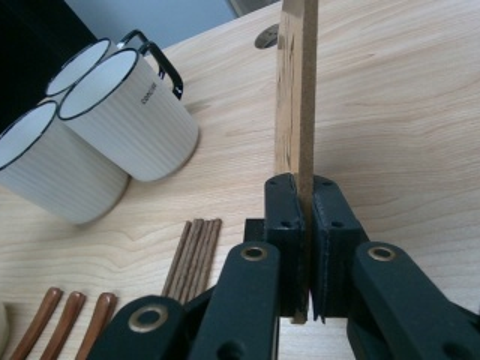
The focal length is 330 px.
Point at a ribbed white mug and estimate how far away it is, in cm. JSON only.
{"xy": [41, 161], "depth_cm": 26.7}
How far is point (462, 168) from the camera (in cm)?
19.2
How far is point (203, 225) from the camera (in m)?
0.255
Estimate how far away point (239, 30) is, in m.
0.442
